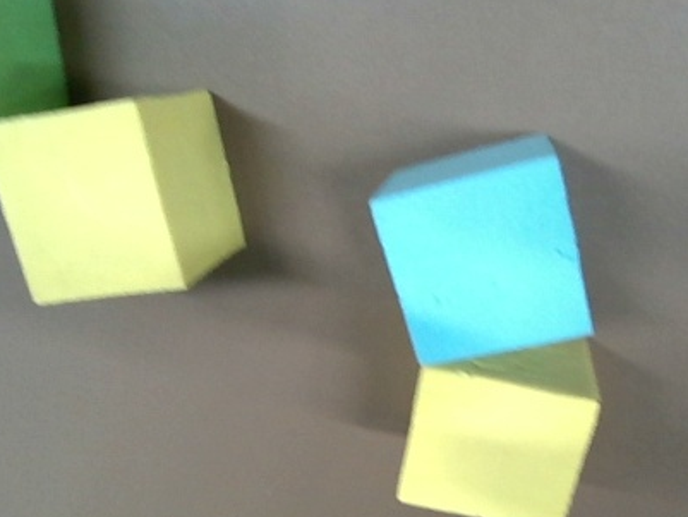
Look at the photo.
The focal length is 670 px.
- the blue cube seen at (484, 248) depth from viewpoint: 206 millimeters
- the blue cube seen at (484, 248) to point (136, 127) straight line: 117 millimeters
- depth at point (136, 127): 223 millimeters
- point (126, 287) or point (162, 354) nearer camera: point (126, 287)
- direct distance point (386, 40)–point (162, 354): 173 millimeters
